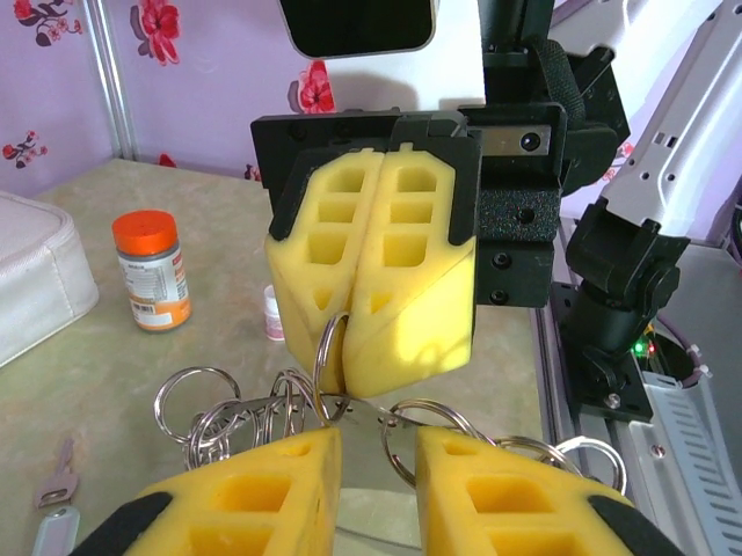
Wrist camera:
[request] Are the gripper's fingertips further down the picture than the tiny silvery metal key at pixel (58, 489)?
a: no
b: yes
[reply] a
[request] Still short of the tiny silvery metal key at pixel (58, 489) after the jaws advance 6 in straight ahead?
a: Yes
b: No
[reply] b
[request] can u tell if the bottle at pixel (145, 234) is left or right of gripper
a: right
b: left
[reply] b
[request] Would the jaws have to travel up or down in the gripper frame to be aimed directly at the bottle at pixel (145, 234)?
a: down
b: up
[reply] a
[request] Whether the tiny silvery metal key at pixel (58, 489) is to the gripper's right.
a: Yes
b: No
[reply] b
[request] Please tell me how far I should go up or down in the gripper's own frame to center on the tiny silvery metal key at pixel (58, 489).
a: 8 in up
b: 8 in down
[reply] b
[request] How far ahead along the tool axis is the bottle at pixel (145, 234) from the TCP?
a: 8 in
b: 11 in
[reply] b
